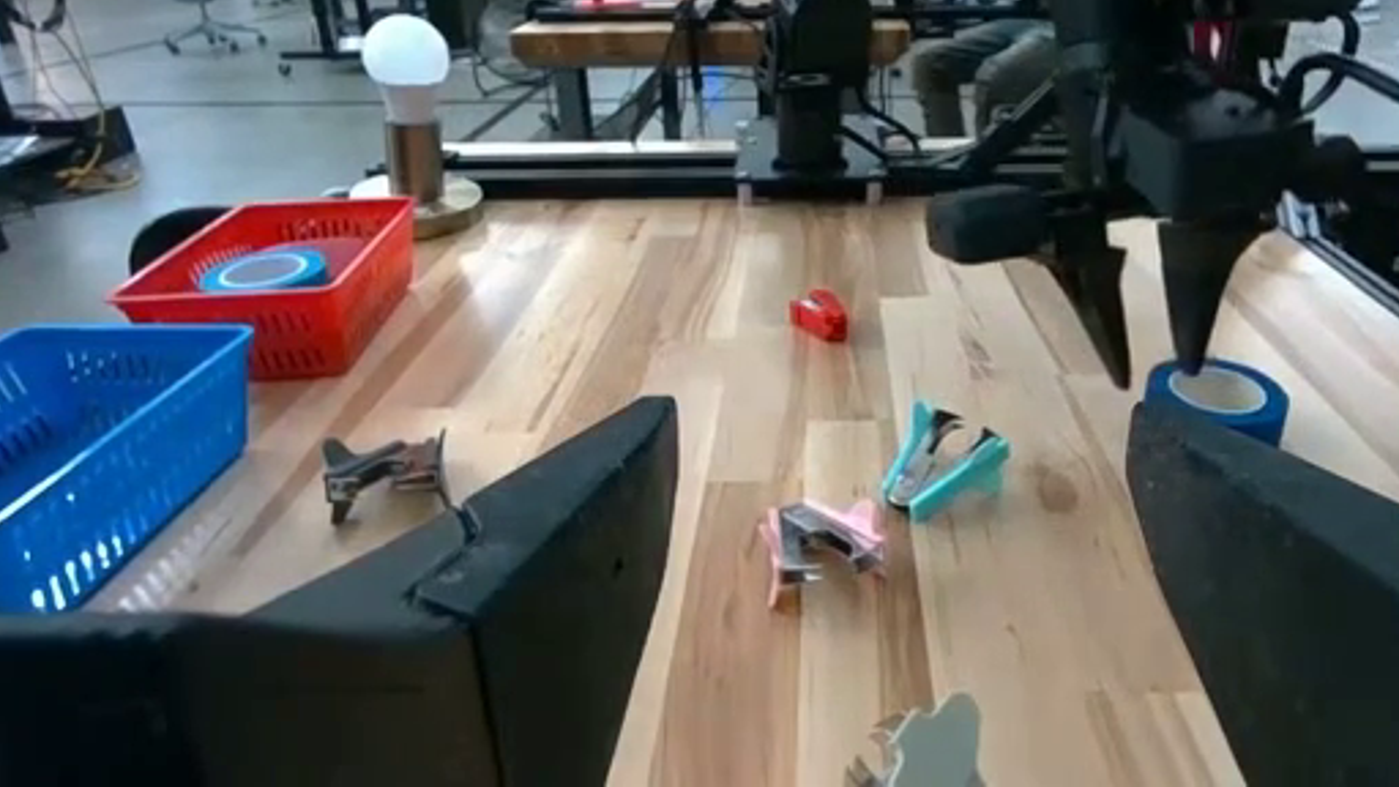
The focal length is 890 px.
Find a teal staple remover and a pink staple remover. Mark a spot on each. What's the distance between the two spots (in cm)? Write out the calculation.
Teal staple remover: at (922, 485), depth ~ 38.3 cm
Pink staple remover: at (801, 526), depth ~ 34.7 cm
Difference across the image ~ 5.2 cm
Depth difference = 38.3 - 34.7 = 3.6 cm
Straight-line distance = sqrt(difference across the image**2 + depth difference**2) = sqrt(5.2**2 + 3.6**2) = 6.3 cm
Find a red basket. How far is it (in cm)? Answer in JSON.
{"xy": [315, 323], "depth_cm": 46.2}
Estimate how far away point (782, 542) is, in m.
0.34
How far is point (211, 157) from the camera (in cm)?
347.2
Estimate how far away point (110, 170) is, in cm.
348.0
